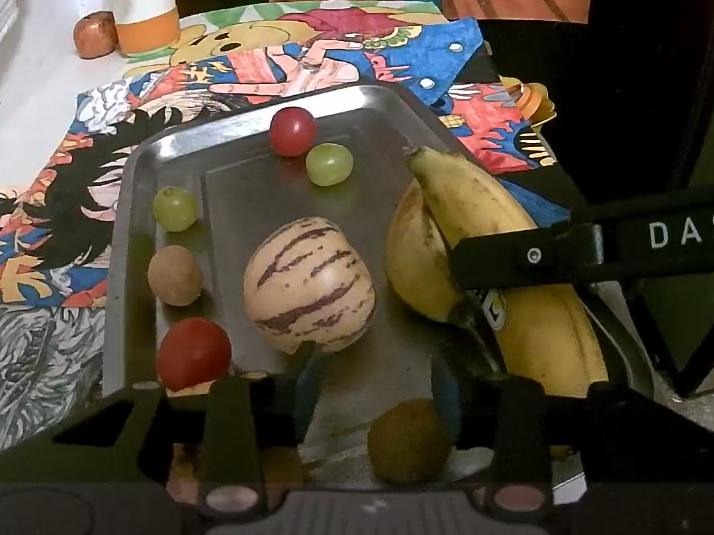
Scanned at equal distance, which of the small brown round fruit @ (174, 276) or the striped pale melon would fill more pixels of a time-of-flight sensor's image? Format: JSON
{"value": "the striped pale melon"}
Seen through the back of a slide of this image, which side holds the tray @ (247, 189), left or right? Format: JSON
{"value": "right"}
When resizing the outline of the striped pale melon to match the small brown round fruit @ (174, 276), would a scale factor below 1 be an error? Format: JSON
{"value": "no"}
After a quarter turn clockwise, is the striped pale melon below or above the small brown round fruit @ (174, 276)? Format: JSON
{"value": "below"}
